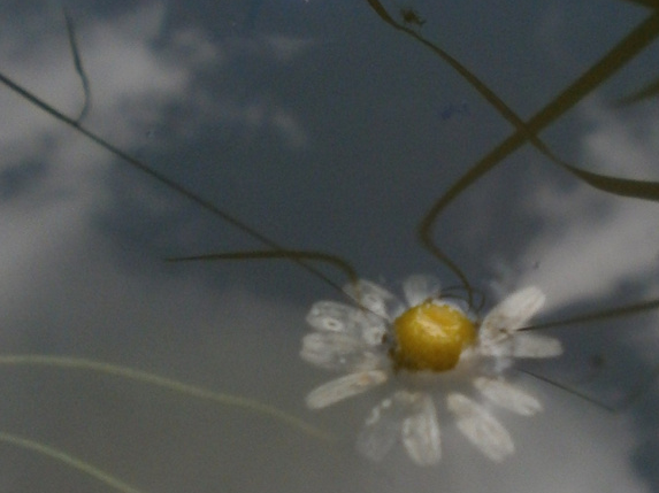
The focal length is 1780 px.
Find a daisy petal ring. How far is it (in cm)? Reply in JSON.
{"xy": [426, 364], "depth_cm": 16.9}
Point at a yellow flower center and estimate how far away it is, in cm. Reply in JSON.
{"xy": [431, 337], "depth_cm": 16.8}
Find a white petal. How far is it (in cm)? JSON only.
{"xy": [345, 386], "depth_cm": 16.7}
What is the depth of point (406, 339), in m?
0.169
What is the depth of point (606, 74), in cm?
18.5
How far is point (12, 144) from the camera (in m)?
0.180
